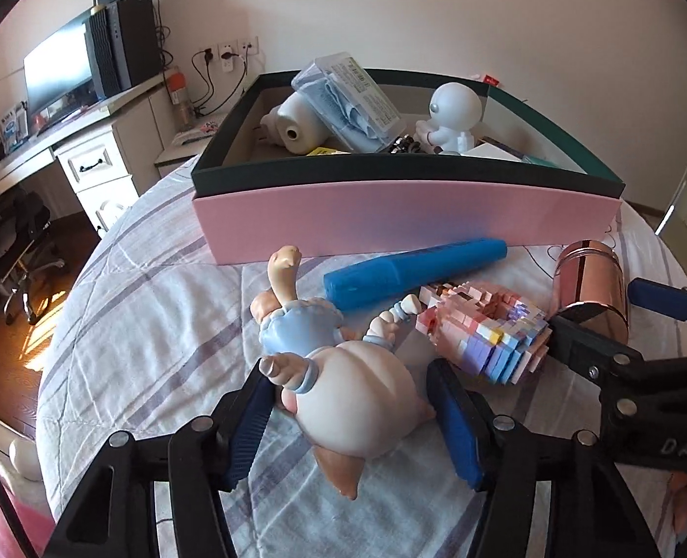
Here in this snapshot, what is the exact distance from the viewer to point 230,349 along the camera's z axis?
0.123m

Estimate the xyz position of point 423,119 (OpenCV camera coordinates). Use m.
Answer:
(0.091, -0.183, 0.304)

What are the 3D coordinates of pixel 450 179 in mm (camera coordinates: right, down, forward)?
(51, -48, 134)

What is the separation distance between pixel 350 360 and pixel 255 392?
3.3 cm

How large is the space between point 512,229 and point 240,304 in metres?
0.157

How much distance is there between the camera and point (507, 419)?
0.070m

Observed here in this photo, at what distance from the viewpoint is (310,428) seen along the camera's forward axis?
84 mm

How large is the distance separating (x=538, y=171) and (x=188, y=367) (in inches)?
7.79

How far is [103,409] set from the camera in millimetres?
97

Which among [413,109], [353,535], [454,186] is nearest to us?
[353,535]

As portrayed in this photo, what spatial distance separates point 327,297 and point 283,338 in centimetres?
3.9

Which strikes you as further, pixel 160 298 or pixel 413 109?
pixel 413 109

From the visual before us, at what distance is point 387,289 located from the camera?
0.131 meters

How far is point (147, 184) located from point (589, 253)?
113.5cm

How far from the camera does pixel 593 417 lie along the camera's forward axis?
3.75 inches

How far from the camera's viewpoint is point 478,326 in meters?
0.104

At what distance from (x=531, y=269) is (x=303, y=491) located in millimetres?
166

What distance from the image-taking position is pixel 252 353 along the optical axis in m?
0.123

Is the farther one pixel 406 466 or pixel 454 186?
pixel 454 186

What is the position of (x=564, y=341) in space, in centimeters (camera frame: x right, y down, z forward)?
(9.2, 2.6, 9.9)

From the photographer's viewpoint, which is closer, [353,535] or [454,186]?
[353,535]

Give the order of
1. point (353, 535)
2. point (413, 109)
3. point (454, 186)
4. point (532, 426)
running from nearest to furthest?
point (353, 535)
point (532, 426)
point (454, 186)
point (413, 109)

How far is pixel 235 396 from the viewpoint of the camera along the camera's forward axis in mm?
87
